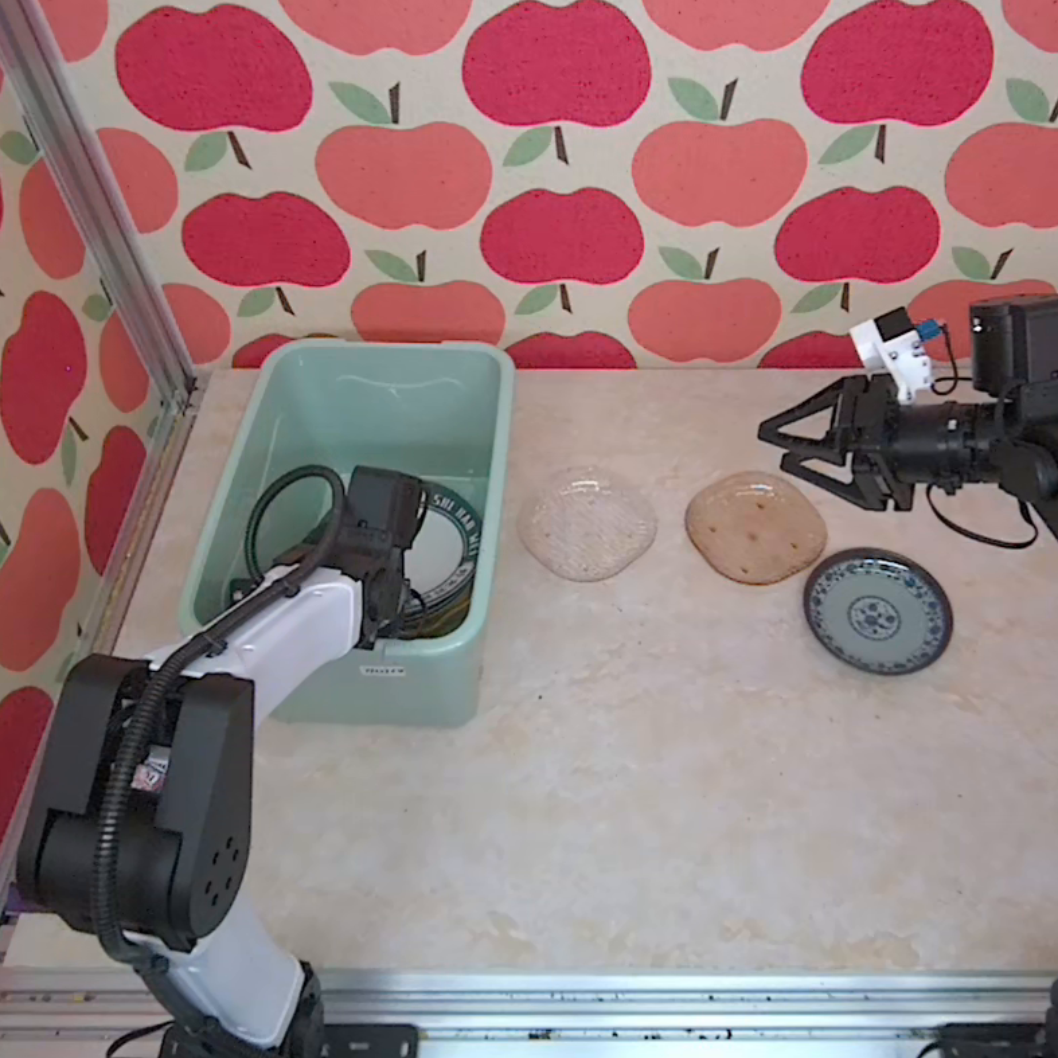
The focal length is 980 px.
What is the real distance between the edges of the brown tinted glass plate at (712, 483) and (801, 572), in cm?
14.0
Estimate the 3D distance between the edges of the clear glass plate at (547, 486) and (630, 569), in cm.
13.6
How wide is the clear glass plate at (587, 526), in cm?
14.4
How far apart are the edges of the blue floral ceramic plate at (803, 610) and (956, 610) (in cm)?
15.5
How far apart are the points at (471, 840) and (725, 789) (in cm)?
23.6
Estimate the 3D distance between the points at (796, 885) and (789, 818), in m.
0.060
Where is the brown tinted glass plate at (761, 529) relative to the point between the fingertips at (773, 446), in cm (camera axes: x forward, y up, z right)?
32.4, -8.3, 4.5
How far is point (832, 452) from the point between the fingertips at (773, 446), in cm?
8.4
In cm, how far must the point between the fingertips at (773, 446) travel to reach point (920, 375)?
12.1
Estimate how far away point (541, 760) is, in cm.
92.2
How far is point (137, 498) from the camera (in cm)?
118.7
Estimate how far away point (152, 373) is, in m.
1.234
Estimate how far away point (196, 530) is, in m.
0.860
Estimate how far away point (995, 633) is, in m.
1.008
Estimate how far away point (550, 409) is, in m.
1.208
